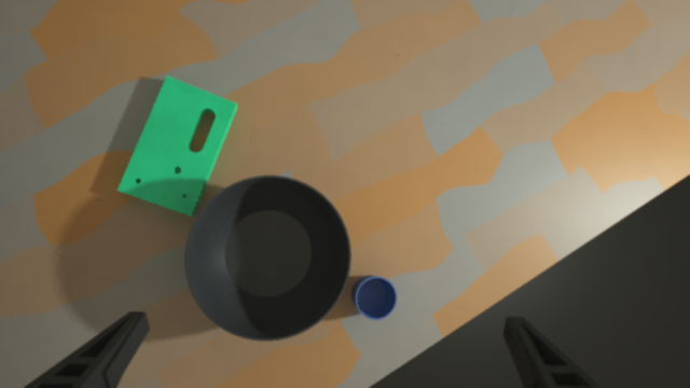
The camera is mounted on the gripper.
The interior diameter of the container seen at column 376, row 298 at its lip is 4.3 cm.
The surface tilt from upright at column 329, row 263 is 34°.
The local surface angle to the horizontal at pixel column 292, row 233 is 0°.
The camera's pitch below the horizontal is 78°.
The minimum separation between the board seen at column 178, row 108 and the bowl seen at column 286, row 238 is 2.4 cm.
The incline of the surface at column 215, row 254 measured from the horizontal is 45°.
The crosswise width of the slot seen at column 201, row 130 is 1.7 cm.
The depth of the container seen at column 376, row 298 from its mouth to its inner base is 3.0 cm.
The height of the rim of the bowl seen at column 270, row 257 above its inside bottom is 6.5 cm.
